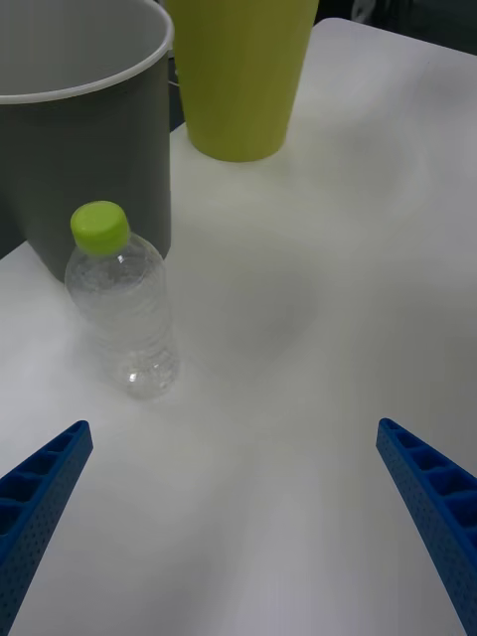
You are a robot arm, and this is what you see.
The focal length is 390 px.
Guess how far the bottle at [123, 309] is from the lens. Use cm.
around 25.4 centimetres
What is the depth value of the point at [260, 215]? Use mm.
around 524 millimetres
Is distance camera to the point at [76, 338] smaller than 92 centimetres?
yes
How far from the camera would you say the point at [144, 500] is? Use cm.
around 32.8 centimetres
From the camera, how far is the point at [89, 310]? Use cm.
around 25.3 centimetres
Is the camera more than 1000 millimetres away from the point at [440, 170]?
no
